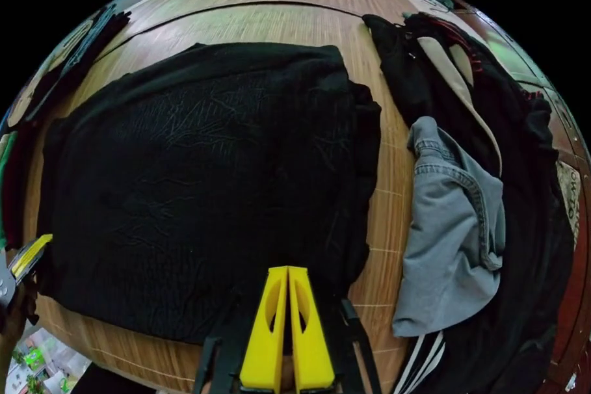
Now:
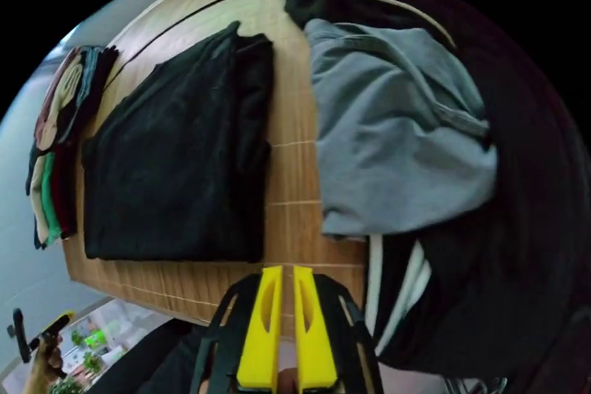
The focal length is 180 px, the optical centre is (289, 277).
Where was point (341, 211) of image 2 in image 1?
[413, 321]
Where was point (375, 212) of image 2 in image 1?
[432, 322]
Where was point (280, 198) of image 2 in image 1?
[361, 300]
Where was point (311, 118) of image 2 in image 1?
[399, 226]
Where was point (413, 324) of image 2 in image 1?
[427, 379]
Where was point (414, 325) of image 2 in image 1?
[427, 379]
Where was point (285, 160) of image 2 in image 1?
[372, 265]
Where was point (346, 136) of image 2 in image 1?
[435, 268]
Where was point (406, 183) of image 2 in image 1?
[450, 301]
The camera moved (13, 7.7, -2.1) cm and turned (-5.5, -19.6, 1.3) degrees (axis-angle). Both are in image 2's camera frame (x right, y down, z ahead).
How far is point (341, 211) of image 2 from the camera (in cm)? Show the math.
Same point in image 1: (413, 321)
Lens distortion: too large to triangulate
Estimated depth ≈ 12.5 cm
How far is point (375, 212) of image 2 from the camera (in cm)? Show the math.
Same point in image 1: (432, 322)
Lens distortion: too large to triangulate
Estimated depth ≈ 11.5 cm
